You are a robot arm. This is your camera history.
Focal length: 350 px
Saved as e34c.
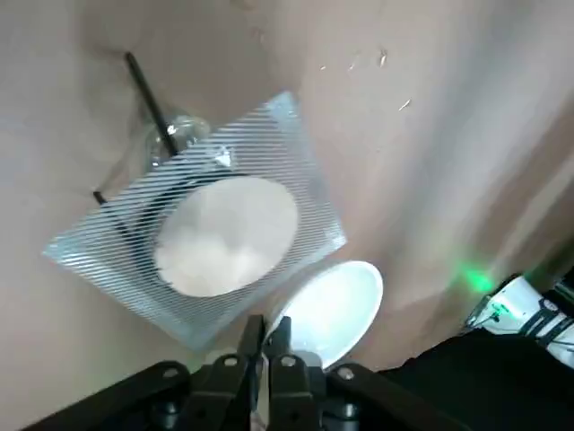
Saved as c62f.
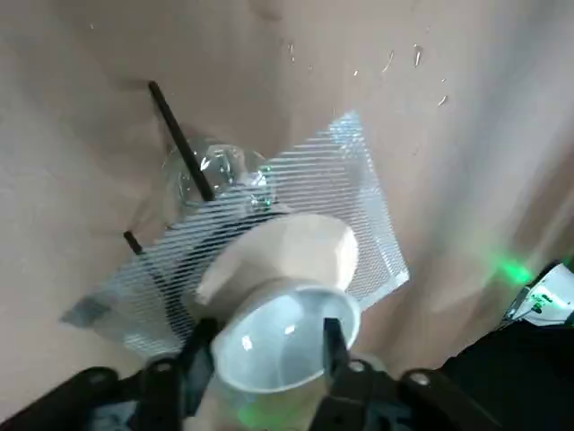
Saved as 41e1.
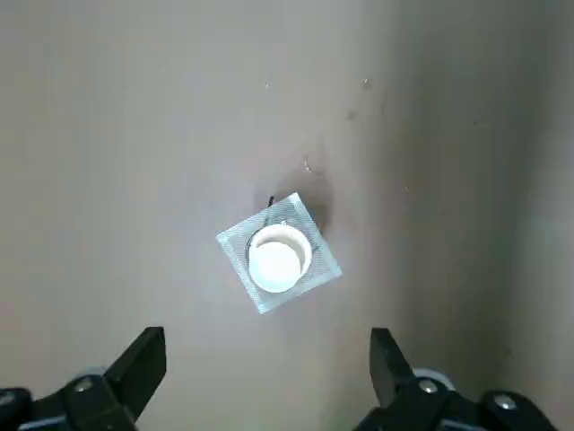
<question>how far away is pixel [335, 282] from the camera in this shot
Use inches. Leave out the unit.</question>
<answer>24.0</answer>
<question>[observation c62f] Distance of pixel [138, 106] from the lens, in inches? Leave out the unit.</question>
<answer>8.4</answer>
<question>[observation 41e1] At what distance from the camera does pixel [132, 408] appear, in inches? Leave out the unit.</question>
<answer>4.5</answer>
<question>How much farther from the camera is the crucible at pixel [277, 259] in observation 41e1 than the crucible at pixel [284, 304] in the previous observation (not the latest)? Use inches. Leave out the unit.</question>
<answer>11.8</answer>
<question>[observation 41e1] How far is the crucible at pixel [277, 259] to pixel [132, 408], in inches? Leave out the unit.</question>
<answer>13.2</answer>
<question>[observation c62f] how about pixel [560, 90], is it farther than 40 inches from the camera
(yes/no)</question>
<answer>no</answer>
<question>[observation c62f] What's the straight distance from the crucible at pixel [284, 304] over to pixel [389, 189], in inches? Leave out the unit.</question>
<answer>11.1</answer>
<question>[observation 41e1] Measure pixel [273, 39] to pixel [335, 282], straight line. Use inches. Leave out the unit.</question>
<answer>16.2</answer>
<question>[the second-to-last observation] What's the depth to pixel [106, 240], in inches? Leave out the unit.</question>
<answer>9.9</answer>
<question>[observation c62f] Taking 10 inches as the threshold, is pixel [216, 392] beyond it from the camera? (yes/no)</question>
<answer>yes</answer>
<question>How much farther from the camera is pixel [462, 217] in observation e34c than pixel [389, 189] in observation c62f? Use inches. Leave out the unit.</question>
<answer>9.5</answer>
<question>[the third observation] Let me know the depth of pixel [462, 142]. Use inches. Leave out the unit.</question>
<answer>21.7</answer>
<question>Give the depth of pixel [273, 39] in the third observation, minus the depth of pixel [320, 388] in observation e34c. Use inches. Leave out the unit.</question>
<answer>17.5</answer>
